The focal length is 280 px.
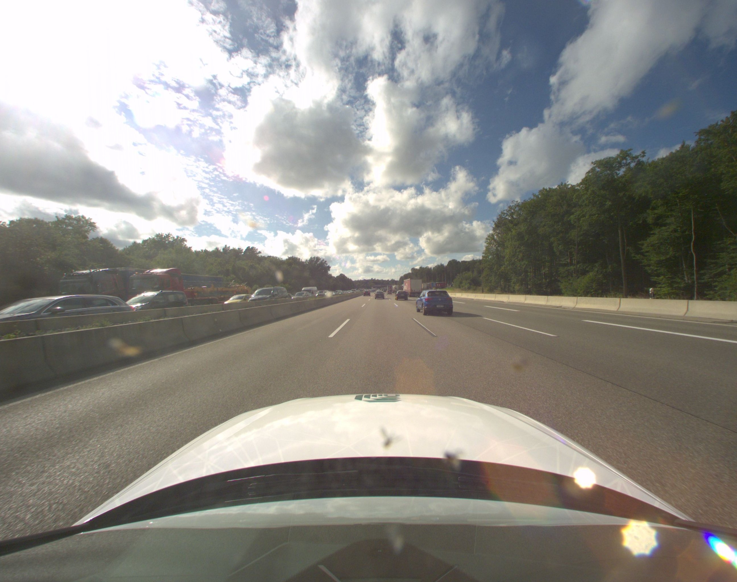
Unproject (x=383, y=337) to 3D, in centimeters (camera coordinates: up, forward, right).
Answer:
(-156, 913, 33)

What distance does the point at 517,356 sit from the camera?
20.2ft

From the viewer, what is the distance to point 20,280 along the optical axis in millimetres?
27858

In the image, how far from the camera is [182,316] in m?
9.74

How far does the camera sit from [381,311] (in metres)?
20.6

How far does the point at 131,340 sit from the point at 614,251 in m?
77.6

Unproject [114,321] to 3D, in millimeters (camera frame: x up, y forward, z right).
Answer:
(-886, 7687, -7237)

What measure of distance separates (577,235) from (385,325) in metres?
61.6

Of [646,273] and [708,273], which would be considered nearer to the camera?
[708,273]

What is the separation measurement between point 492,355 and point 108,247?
6632 centimetres

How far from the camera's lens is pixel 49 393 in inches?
167

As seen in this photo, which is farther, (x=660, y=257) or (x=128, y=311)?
(x=660, y=257)

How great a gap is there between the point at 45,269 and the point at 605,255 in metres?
91.5

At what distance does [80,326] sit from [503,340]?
436 inches

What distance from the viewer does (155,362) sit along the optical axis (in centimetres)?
623

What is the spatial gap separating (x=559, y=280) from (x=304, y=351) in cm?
7797

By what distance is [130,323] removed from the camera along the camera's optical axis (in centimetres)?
764

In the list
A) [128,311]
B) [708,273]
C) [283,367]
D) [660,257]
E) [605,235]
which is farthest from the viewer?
[605,235]

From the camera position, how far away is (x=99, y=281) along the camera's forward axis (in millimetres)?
19894

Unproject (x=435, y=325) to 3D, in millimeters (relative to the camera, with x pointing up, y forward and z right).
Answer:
(-1531, 11935, 2684)

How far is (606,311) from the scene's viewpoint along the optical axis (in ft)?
54.0

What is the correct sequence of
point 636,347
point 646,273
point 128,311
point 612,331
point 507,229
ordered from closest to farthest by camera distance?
point 636,347 → point 128,311 → point 612,331 → point 646,273 → point 507,229
